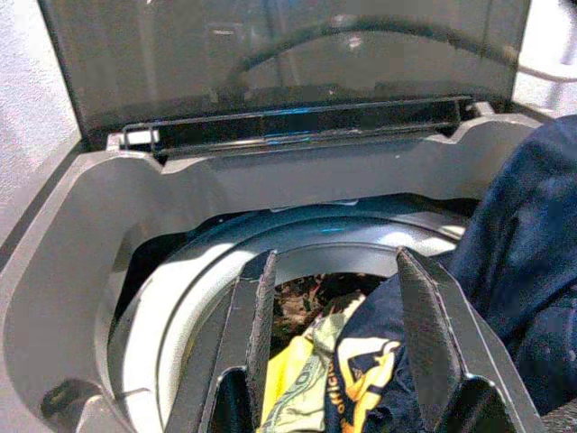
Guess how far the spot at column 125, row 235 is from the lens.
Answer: About 30.3 centimetres
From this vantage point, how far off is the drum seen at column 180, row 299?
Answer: About 35.5 centimetres
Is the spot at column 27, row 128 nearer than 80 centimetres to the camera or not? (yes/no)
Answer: Yes
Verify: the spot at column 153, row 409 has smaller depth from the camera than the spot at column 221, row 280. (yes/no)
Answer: Yes
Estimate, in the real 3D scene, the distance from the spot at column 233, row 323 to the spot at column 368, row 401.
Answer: About 24.2 centimetres
